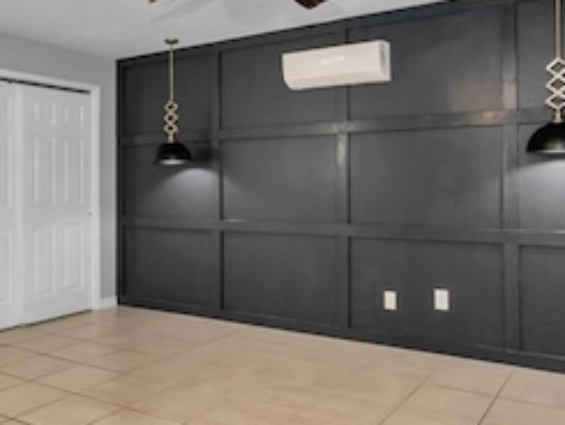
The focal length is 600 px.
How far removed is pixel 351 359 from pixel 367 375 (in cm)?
36

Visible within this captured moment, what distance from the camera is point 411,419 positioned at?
131 inches

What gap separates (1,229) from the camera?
16.5 ft

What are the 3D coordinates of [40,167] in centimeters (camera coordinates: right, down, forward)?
(-225, -41, 536)

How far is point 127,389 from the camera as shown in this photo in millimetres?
3698

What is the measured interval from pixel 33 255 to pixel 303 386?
9.58 feet

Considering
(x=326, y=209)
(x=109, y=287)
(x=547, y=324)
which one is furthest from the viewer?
(x=109, y=287)

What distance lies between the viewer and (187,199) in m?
5.72

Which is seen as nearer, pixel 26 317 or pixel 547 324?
pixel 547 324

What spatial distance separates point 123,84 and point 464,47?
133 inches

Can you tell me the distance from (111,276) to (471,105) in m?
3.85

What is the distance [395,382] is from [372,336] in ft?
2.84

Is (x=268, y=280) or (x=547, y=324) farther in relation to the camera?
(x=268, y=280)

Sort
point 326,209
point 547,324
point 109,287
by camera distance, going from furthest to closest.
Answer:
point 109,287, point 326,209, point 547,324

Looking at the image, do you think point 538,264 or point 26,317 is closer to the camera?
point 538,264

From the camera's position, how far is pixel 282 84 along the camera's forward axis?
203 inches

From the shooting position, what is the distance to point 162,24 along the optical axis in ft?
15.6

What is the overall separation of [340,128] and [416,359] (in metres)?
1.84

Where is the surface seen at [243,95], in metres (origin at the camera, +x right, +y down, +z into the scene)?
(-0.38, -1.04, 5.35)

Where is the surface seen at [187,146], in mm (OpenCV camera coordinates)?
(-924, -622, 5637)

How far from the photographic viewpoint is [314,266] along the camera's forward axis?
16.5 feet

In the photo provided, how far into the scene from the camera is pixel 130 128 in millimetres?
6068

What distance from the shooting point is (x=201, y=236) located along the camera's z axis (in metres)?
5.65
